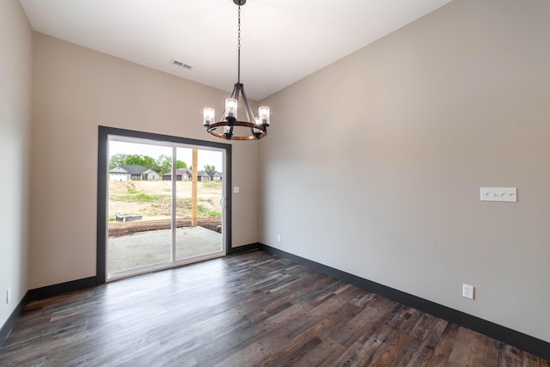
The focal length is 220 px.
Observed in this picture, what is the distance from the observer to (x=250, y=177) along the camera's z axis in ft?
15.3

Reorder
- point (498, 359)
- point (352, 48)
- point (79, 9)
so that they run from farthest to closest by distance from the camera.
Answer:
point (352, 48), point (79, 9), point (498, 359)

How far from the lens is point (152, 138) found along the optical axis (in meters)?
3.47

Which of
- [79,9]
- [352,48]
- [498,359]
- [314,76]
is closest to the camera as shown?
[498,359]

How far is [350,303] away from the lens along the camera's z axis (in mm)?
2588

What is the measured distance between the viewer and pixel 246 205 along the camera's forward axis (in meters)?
4.59

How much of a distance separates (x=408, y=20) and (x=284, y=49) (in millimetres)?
1503

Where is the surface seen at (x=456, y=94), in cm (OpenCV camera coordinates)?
(184, -90, 221)

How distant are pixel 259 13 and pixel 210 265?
3.70m

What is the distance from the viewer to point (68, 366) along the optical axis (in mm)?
1659

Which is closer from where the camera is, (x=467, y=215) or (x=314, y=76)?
(x=467, y=215)

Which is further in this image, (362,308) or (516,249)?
(362,308)

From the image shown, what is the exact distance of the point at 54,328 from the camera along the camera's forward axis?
2109 mm

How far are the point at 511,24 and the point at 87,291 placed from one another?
544cm

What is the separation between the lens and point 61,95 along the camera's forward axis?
9.21ft

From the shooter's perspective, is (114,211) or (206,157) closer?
(114,211)

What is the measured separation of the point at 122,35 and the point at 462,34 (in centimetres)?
387

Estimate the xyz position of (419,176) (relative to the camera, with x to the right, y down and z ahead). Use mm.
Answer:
(1633, -78, 2459)

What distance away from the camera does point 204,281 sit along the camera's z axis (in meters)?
3.15

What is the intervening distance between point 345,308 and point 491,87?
2656 mm

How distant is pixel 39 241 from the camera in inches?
104

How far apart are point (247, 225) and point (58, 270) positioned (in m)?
2.84

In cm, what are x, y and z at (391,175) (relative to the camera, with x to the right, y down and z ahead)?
(144, -10, 269)
